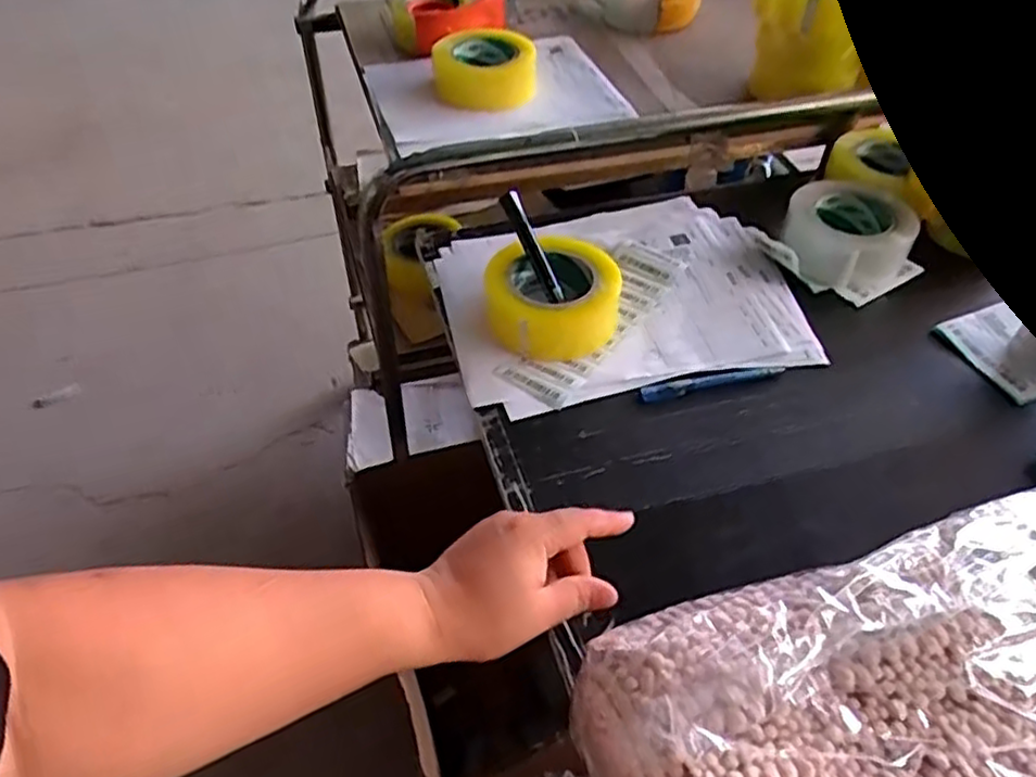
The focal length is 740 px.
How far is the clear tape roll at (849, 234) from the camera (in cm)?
75.9
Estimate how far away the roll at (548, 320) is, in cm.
68.8
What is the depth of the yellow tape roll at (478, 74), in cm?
91.7
